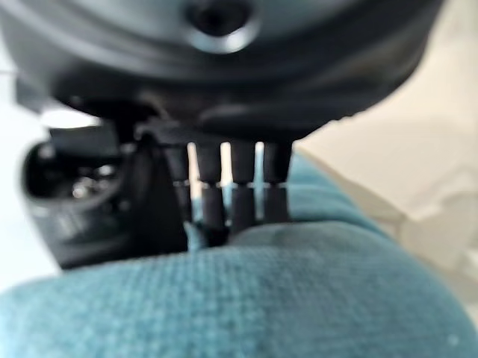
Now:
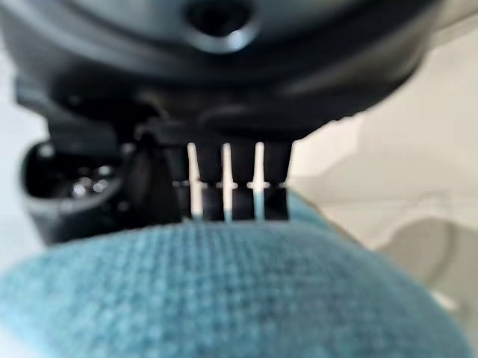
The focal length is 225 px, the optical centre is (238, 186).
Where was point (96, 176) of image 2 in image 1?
on the gripper
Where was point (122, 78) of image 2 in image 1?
on the gripper
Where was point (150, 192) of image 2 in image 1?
on the gripper
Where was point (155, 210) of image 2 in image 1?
on the gripper
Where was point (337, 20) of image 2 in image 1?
on the gripper
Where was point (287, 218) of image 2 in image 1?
on the gripper
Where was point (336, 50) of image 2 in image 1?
on the gripper
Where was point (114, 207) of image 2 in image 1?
on the gripper
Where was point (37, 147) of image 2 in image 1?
on the gripper
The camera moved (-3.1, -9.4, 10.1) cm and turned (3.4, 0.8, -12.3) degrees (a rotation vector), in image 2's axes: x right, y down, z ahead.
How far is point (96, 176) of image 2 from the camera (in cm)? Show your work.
In image 1: it moves with the camera, so can't triangulate
Estimated depth ≈ 6.8 cm
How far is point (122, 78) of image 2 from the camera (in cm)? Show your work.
In image 1: it moves with the camera, so can't triangulate
Estimated depth ≈ 5.0 cm
